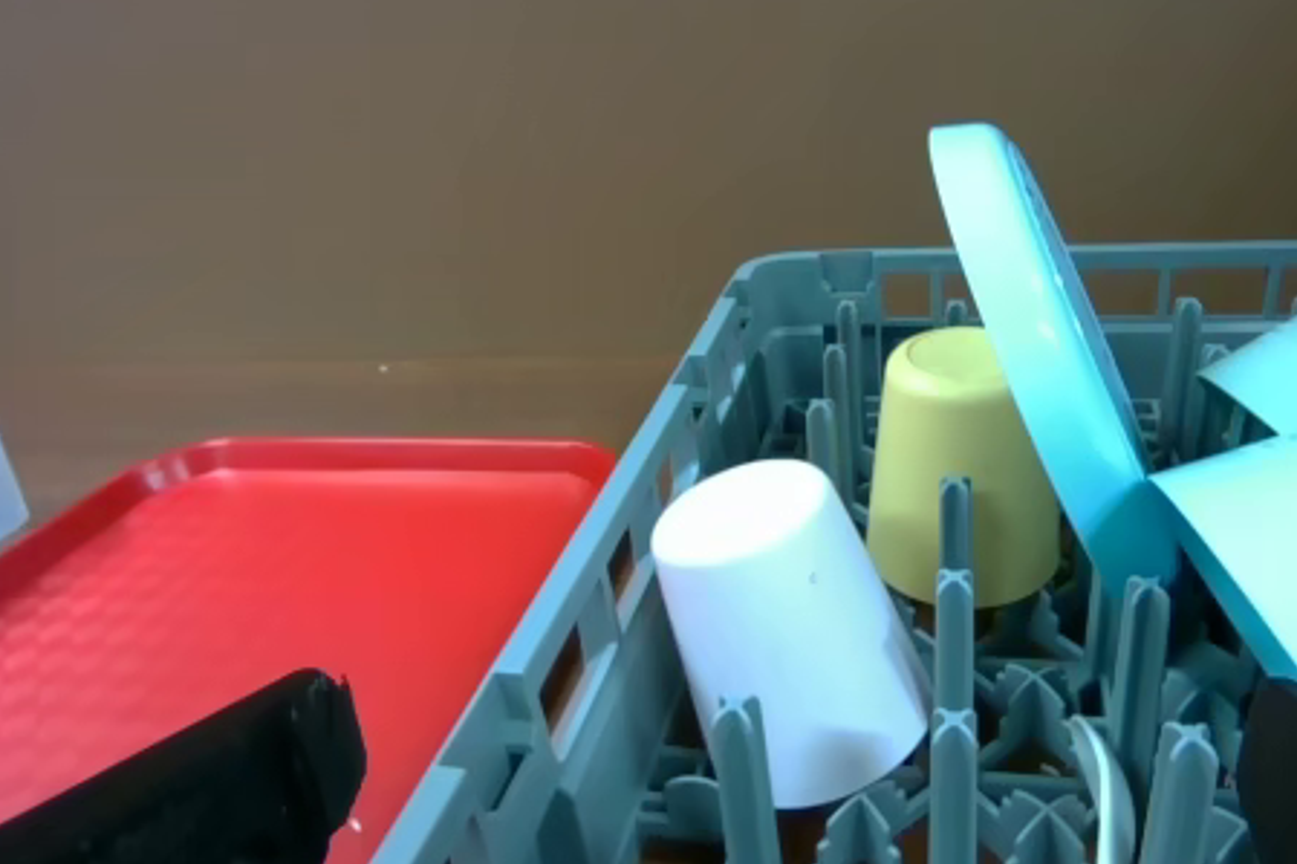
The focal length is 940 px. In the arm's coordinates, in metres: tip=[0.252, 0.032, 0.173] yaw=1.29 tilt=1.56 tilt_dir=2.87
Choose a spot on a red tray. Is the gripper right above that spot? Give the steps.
Red tray: at (270, 556)
Spot straight below the gripper: below the image
Gap right in the image ~ -0.272 m
Gap up in the image ~ 0.300 m
Image right, in the arm's axes = (cos(yaw), sin(yaw)) = (cos(1.29), sin(1.29)) = (0.277, 0.961)
Image up, in the arm's axes = (-sin(yaw), cos(yaw)) = (-0.961, 0.277)
Move = gap right * image right + gap up * image up = -0.272 * (0.277, 0.961) + 0.300 * (-0.961, 0.277) = (-0.364, -0.178) m
Goal = tip + move = (0.252, 0.032) + (-0.364, -0.178) = (-0.112, -0.146) m
Length of the move = sqrt((-0.364)**2 + (-0.178)**2) = 0.405 m
Lined up (within 0.02 m)? 0.405 >= 0.02, so no
